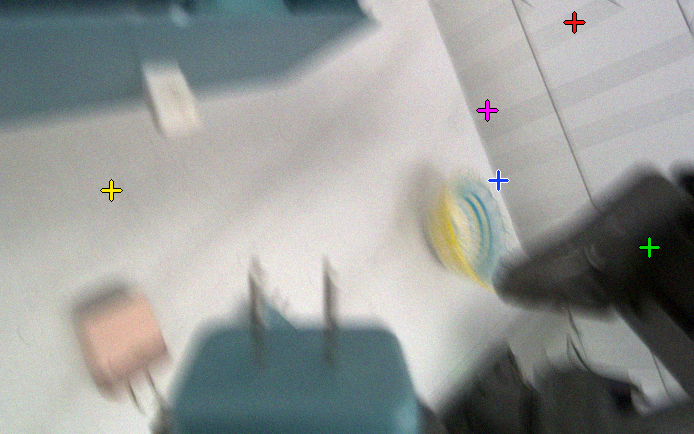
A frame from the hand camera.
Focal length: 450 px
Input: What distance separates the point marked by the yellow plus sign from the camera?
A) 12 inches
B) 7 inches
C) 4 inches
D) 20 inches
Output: A) 12 inches
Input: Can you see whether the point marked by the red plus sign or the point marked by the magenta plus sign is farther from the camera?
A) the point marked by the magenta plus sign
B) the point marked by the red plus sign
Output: A) the point marked by the magenta plus sign
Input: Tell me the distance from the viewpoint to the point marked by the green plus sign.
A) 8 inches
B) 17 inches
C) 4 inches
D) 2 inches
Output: A) 8 inches
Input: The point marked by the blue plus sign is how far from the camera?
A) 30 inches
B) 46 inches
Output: A) 30 inches
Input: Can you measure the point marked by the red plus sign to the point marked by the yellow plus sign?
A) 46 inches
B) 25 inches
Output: B) 25 inches
